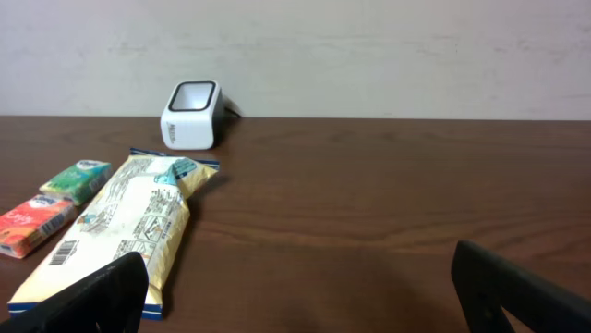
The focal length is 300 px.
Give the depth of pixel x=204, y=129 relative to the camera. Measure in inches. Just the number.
19.1
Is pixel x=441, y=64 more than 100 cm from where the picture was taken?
no
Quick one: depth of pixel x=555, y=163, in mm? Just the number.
437
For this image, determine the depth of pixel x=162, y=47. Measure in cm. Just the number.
56.5
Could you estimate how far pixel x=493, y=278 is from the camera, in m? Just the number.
0.073
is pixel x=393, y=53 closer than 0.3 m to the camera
no
